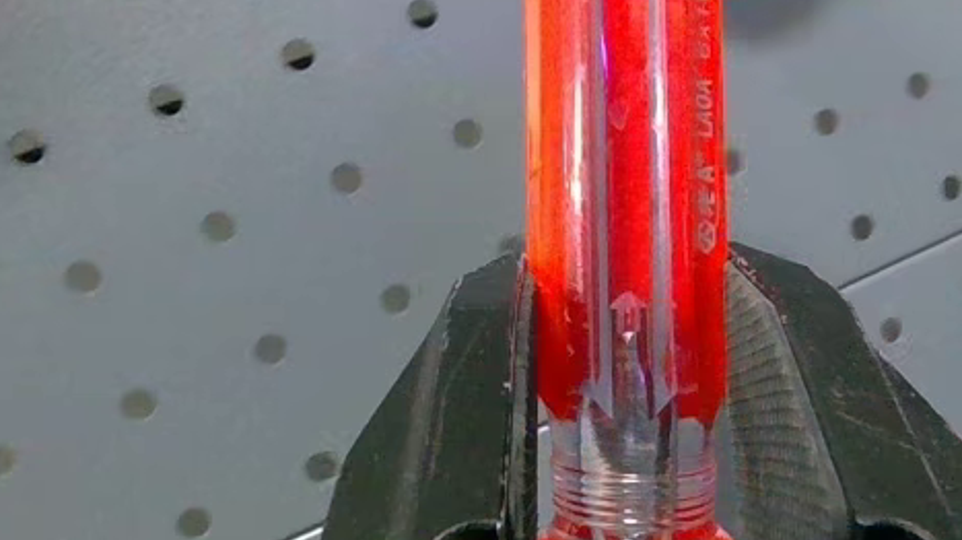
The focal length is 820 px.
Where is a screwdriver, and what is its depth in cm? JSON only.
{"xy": [625, 60], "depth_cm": 9.0}
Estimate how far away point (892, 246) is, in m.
0.19
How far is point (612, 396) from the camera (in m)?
0.09
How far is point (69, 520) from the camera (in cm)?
15.2
